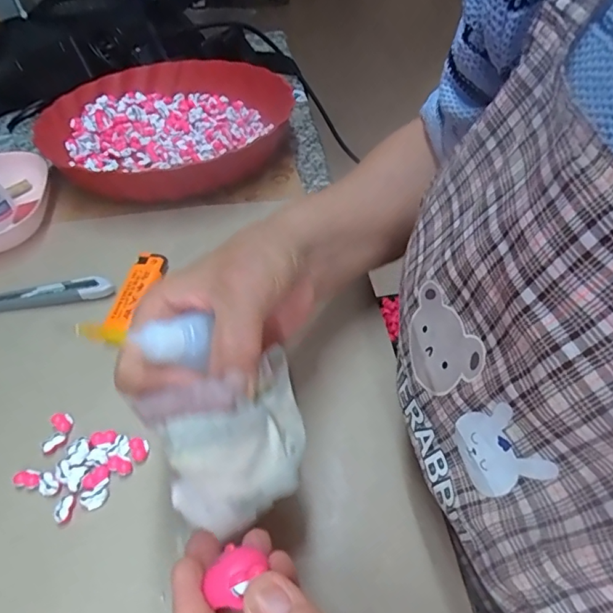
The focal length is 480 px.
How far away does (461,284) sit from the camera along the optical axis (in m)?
0.20

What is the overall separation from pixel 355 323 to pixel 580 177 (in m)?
0.22

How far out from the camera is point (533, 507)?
0.555 feet

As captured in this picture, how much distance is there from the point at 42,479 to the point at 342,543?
0.17 meters

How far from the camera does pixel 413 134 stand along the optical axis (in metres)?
0.36

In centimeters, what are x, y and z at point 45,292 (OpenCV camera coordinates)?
(-19.8, -1.0, 36.8)

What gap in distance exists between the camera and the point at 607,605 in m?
0.14

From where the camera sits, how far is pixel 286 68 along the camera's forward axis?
651 mm

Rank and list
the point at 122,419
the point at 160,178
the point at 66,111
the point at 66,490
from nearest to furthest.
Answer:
1. the point at 66,490
2. the point at 122,419
3. the point at 160,178
4. the point at 66,111

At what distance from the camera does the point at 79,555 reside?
0.25 m

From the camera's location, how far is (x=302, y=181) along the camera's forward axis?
481mm

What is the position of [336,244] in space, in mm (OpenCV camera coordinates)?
(17, -36, 286)

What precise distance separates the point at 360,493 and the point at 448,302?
5.00 inches

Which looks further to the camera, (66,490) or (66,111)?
(66,111)

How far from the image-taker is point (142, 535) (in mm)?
257

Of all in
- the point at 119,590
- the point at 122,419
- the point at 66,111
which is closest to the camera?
the point at 119,590

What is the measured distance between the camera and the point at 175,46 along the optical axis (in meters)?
0.58

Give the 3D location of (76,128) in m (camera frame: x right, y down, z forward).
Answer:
(-0.244, -0.188, 0.519)

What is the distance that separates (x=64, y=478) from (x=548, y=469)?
24.9cm

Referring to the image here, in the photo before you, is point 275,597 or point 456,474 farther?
point 456,474

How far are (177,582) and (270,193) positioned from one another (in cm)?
35.6

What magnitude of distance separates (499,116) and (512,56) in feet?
0.15

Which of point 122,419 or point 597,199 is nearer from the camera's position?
point 597,199
